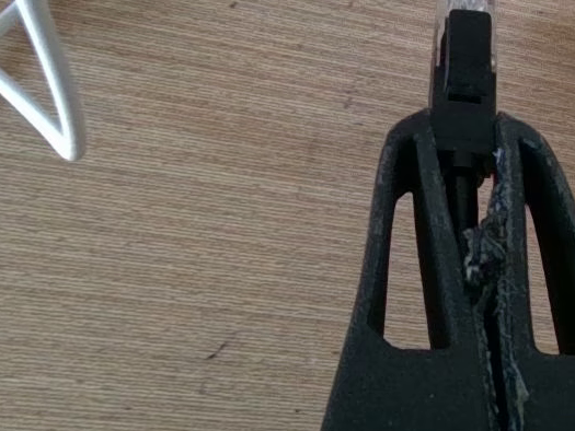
Pixel (267, 284) to pixel (439, 404), how far in centimetres?
7.3
I want to know how far pixel (518, 43) is from the camera. Answer in centimetres.
16.6
Depth reading at pixel (439, 404) in centimetres?
7.6
Is pixel (188, 255) less than 7 cm out from the lens?
No.
